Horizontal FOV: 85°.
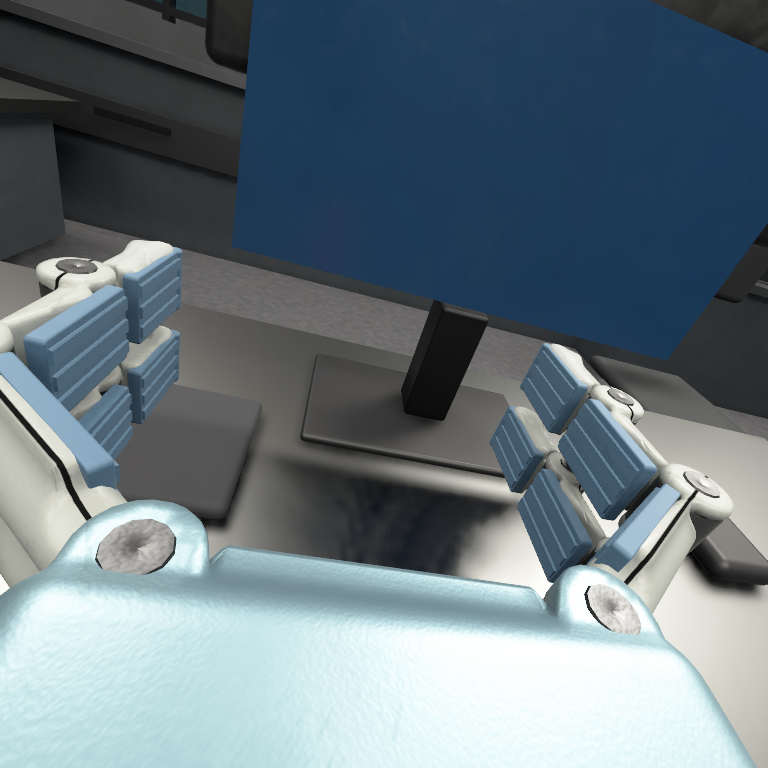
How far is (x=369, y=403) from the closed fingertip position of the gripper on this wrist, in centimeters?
42.2

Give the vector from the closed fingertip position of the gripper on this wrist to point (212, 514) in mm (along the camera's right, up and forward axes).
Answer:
(-140, -122, 215)

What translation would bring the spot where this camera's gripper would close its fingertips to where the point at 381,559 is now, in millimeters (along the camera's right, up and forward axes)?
(6, -171, 238)

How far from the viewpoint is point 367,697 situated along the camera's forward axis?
0.130ft

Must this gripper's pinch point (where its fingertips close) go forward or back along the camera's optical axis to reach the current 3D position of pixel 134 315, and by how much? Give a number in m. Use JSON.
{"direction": "back", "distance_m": 0.042}

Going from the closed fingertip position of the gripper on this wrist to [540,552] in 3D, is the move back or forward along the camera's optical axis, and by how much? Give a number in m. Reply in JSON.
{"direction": "back", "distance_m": 0.024}

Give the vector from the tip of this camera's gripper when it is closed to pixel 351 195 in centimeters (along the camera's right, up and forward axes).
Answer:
(-2.3, 17.7, 26.5)

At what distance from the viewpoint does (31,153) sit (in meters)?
1.999

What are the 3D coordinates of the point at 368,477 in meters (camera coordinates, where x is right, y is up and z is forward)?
(-0.017, -0.105, 0.469)

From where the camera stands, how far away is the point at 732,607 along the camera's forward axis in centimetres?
45.9

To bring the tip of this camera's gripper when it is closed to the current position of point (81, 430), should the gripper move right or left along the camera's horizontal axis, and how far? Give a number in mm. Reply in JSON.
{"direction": "left", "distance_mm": 34}

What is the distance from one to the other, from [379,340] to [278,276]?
0.933 meters

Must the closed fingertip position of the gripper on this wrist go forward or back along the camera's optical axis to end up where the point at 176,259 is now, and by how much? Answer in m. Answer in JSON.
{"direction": "back", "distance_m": 0.026}

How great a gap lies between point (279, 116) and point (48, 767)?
0.442 m

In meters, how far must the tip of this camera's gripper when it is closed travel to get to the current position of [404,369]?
0.556

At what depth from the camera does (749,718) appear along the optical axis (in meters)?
0.358

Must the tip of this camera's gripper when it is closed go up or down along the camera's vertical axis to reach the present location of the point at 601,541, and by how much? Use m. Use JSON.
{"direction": "down", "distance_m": 0.051}

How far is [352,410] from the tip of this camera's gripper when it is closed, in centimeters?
40.0

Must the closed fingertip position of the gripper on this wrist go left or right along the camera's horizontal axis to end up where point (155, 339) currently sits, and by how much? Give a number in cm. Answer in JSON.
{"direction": "left", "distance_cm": 6.2}

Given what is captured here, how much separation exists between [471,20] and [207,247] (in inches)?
111.60
